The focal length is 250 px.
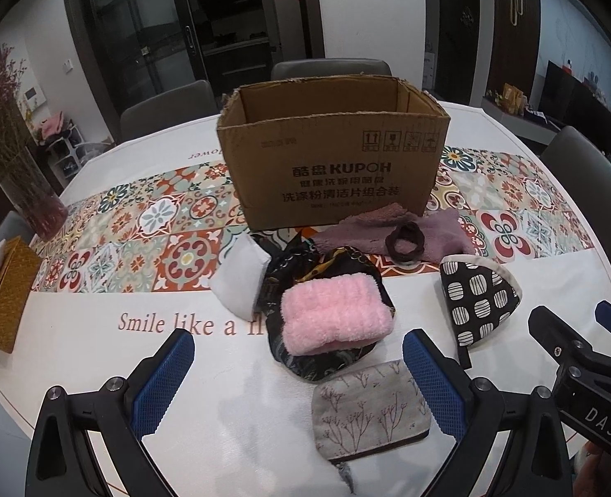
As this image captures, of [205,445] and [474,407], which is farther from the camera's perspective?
[205,445]

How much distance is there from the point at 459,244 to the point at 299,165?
0.20 meters

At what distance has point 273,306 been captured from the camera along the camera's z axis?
0.807 feet

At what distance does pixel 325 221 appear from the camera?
1.043 feet

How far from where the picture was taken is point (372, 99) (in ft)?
1.04

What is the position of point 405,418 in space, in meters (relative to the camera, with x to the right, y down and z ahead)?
(0.087, 0.144, 0.169)

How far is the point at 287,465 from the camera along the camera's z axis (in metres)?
0.16

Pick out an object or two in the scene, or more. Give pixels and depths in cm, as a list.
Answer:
- grey branch-print pouch [370,410]: 17.5 cm
- dark scarf [301,263]: 24.5 cm
- open cardboard box [334,160]: 24.3 cm
- pink fuzzy towel [337,315]: 17.6 cm

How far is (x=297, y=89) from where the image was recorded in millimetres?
305

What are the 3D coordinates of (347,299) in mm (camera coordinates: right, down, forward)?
(32, 38, 184)

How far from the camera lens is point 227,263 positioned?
275mm

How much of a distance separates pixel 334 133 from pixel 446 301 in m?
0.20

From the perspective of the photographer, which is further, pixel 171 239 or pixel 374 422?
pixel 171 239

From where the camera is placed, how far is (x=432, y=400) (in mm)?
74

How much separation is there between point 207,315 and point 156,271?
0.12 m

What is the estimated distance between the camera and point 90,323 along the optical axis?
0.851ft

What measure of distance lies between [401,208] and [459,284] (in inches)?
4.54

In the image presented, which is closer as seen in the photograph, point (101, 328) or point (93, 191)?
point (101, 328)
